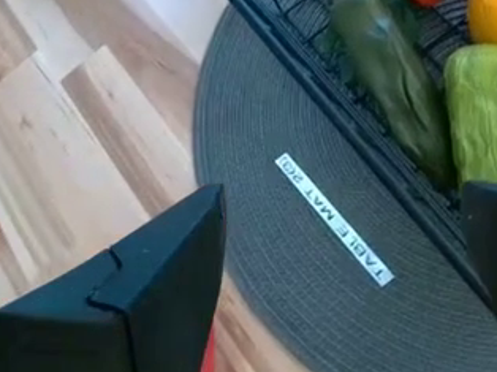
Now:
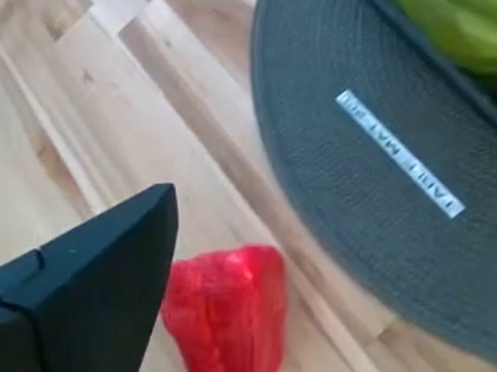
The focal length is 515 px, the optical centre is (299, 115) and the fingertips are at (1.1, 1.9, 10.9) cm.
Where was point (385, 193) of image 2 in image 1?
[318, 259]
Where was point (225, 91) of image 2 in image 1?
[165, 146]
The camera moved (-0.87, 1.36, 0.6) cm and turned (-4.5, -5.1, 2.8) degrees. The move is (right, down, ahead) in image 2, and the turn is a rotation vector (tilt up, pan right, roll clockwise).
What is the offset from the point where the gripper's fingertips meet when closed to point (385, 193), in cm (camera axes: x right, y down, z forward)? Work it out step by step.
In image 1: (318, 259)
Lens distortion: small
Corrected for the turn = (318, 259) rotated by (4.5, 5.1, -2.8) degrees = (369, 215)
Disparity in y = 215 - 193 = 22 px
Pixels from centre = 215 - 115 = 100 px
Depth = (focal length · move down - pixels from centre · move ahead) / disparity = (515 · 1.36 - 100 · 0.6) / 22 = (700.4 - 60) / 22 = 640.4 / 22 = 29.1 cm
Right of the camera = (x - centre x) · depth / focal length = (385 - 299) · 29.1 / 515 = 4.9 cm
Down from the camera = (y - centre y) · depth / focal length = (193 - 115) · 29.1 / 515 = 4.4 cm
From the fingertips = (right, down, depth) - fingertips = (4.9, 4.4, 29.1) - (1.1, 1.9, 10.9) = (3.8, 2.5, 18.2) cm
If I closed now, would that point be between the fingertips? no
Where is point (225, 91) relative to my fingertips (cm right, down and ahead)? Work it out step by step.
In image 1: (165, 146)
Lens distortion: small
Corrected for the turn = (165, 146) rotated by (4.5, 5.1, -2.8) degrees = (214, 111)
Disparity in y = 111 - 91 = 20 px
Pixels from centre = 111 - 115 = -4 px
Depth = (focal length · move down - pixels from centre · move ahead) / disparity = (515 · 1.36 - (-4) · 0.6) / 20 = (700.4 - (-2.4)) / 20 = 702.8 / 20 = 35.1 cm
Right of the camera = (x - centre x) · depth / focal length = (225 - 299) · 35.1 / 515 = -5.0 cm
Down from the camera = (y - centre y) · depth / focal length = (91 - 115) · 35.1 / 515 = -1.6 cm
From the fingertips = (right, down, depth) - fingertips = (-5.0, -1.6, 35.1) - (1.1, 1.9, 10.9) = (-6.1, -3.5, 24.2) cm
If I closed now, would that point be between the fingertips? no
